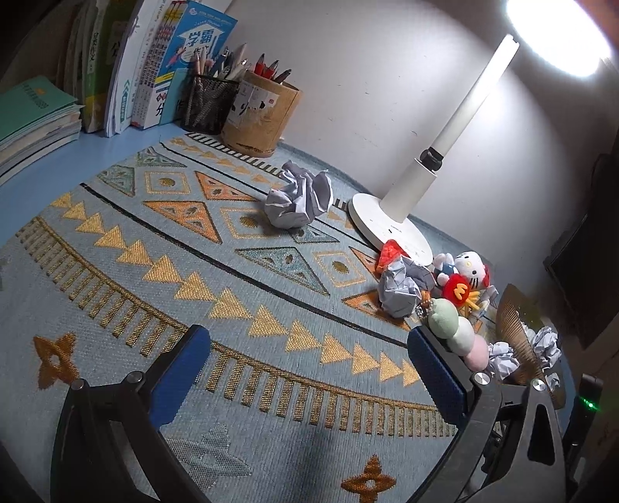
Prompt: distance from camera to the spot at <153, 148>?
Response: Roughly 236 mm.

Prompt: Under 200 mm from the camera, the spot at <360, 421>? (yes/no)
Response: Yes.

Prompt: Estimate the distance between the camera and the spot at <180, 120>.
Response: Roughly 321 mm.

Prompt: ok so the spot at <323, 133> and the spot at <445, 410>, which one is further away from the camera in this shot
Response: The spot at <323, 133>.

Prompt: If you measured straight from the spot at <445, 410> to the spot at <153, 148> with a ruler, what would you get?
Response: Roughly 363 mm.

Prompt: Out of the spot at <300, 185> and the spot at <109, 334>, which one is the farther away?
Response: The spot at <300, 185>.

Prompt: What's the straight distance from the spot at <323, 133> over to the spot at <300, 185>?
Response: Roughly 219 mm.

